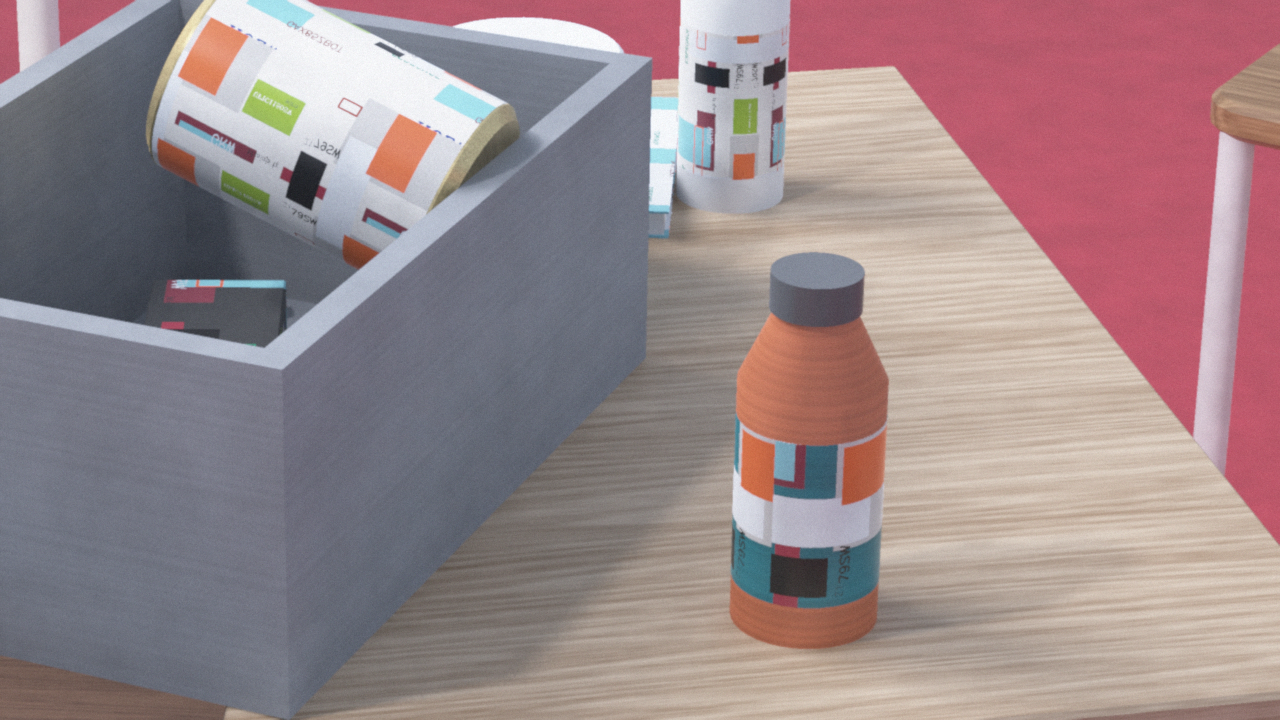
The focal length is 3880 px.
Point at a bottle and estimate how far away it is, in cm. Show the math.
Pixel: (809, 462)
Endpoints: (801, 648), (818, 252)
Apparent size = √((818 - 801)² + (648 - 252)²) = 396 px
Actual size ≈ 13.0 cm
Distance = focal length · actual size / apparent size = 3880 · 13.0 / 396 = 127.4 cm
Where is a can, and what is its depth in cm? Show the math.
Pixel: (318, 124)
Endpoints: (172, 50), (449, 195)
Apparent size = √((449 - 172)² + (195 - 50)²) = 313 px
Actual size ≈ 10.7 cm
Distance = focal length · actual size / apparent size = 3880 · 10.7 / 313 = 132.6 cm
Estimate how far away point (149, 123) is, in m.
1.318
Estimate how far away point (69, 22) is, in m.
4.506
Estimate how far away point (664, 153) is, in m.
1.625
